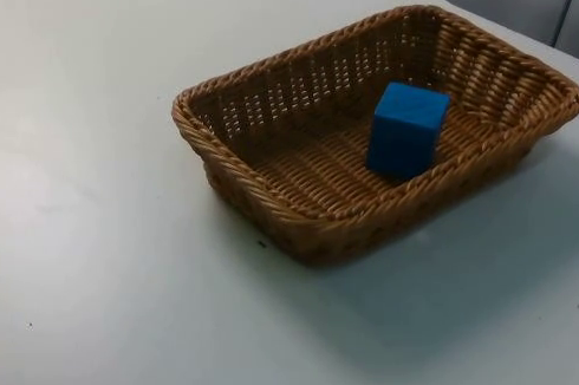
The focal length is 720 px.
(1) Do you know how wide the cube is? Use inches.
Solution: ~2 inches.
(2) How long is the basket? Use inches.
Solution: ~11 inches.
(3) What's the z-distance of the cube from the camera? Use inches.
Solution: ~21 inches.
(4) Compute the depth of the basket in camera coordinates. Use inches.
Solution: ~19 inches.
